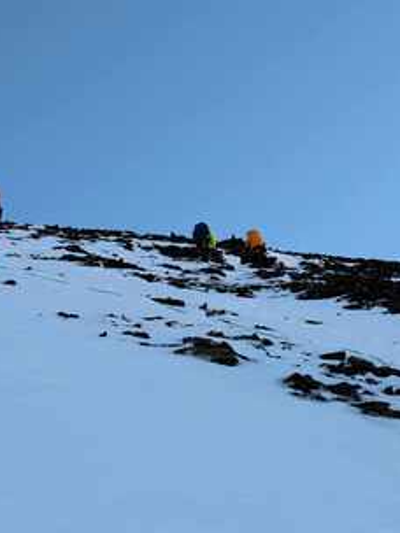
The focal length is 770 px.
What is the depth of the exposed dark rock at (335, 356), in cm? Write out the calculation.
Endpoints: (319, 356), (347, 356)
True size ≈ 34.1 cm
Size in pixels = 347 − 319 = 28 px
Depth = focal length × true size / size in pixels = 770 × 34.1 / 28 = 937.8 cm
